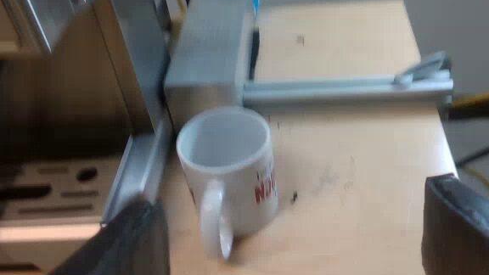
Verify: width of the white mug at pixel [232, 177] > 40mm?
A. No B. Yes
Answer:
B
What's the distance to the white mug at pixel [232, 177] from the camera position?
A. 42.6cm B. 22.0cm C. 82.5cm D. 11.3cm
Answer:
A
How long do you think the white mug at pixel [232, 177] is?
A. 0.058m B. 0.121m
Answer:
B
